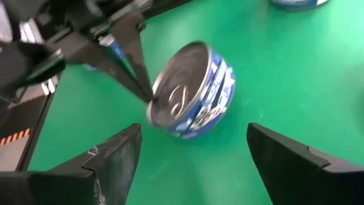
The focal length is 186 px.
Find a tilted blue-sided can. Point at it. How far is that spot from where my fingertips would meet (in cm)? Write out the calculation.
Where the fingertips would meet: pixel (196, 132), depth ≈ 10.9 cm
Tilted blue-sided can: pixel (193, 91), depth ≈ 14.7 cm
Forward = object depth - fingertip depth = 14.7 - 10.9 = 3.8 cm
Right of the fingertips ≈ 0.1 cm
Down from the fingertips ≈ -2.6 cm
Straight-line distance = √(forward² + right² + down²) = √(3.8² + 0.1² + (-2.6)²) = 4.6 cm
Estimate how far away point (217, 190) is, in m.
0.15
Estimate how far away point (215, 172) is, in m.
0.16
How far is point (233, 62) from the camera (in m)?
0.23
